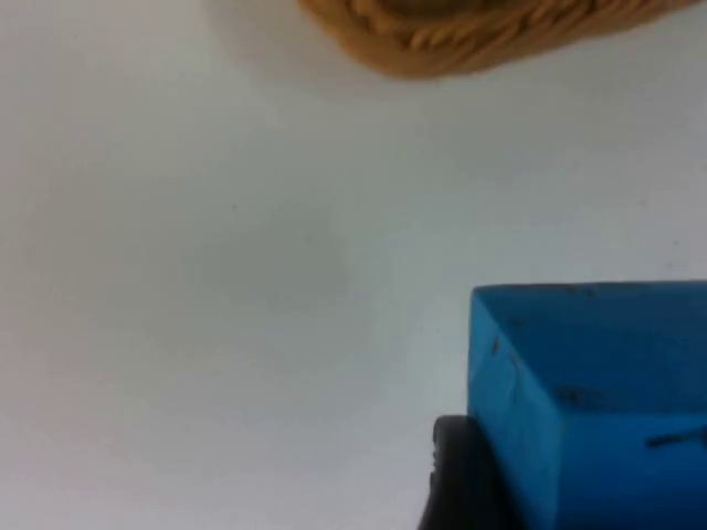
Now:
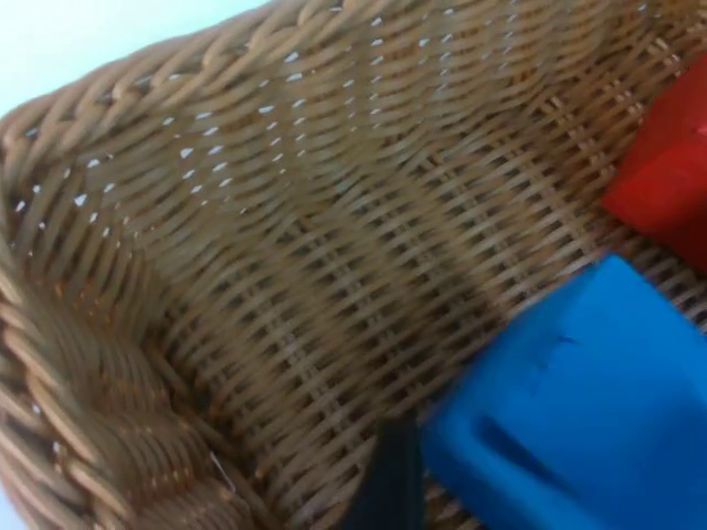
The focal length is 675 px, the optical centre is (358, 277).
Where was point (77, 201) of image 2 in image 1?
out of view
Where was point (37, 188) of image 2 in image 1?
out of view
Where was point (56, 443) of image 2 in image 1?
out of view
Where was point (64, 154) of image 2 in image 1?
out of view
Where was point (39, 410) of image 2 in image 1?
out of view
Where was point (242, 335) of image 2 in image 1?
out of view
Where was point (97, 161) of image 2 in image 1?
out of view
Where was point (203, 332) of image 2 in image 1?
out of view
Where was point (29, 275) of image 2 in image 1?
out of view
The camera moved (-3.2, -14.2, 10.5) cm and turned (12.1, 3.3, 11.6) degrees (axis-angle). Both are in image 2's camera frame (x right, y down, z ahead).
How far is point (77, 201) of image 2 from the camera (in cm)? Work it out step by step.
Match in image 1: out of view, so can't triangulate
Depth by eye ≈ 14.1 cm
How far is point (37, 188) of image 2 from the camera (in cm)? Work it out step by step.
Match in image 1: out of view, so can't triangulate
Depth by eye ≈ 13.1 cm
